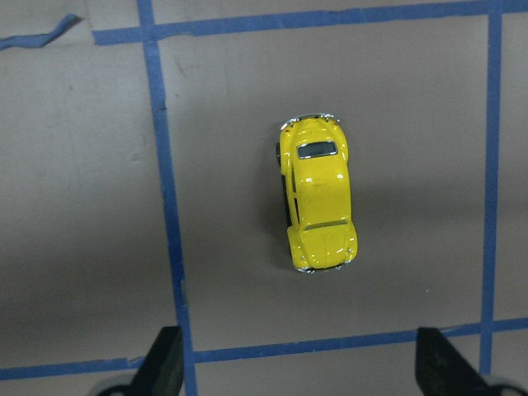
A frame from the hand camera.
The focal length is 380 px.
Tell me the gap between the fingertips and the yellow beetle car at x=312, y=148. (in cm)
Roughly 12.6 centimetres.
